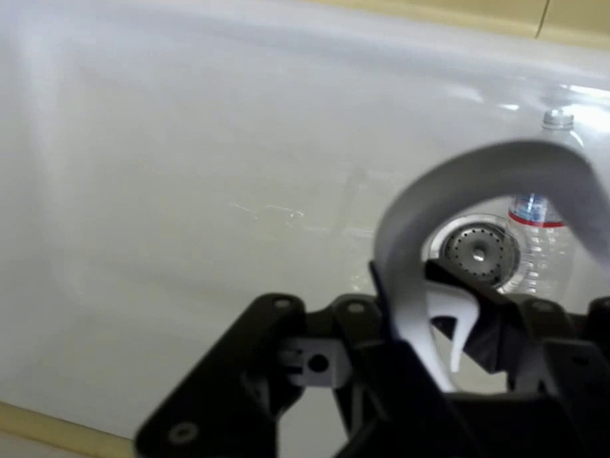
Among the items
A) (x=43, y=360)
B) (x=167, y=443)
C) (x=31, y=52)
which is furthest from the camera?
(x=43, y=360)

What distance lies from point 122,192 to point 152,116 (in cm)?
11.6

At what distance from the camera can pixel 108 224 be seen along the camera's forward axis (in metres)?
0.670

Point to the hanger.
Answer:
(503, 166)

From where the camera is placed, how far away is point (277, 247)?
62.1 cm

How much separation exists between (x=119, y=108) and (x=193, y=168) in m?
0.110

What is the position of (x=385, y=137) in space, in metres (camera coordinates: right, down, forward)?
(0.086, -0.098, 0.518)

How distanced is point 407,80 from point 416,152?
76 mm

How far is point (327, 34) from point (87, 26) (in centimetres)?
34.6

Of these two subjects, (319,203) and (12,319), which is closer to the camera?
(319,203)

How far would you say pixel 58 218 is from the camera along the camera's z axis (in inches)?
26.44

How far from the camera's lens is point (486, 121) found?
478 mm

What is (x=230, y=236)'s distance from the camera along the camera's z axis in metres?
0.632

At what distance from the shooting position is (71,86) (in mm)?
595

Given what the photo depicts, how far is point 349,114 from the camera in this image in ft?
1.700

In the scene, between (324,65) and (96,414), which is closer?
(324,65)

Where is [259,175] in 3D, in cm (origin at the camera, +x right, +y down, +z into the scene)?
(-5.3, -6.3, 58.3)

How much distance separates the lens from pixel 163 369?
27.21 inches
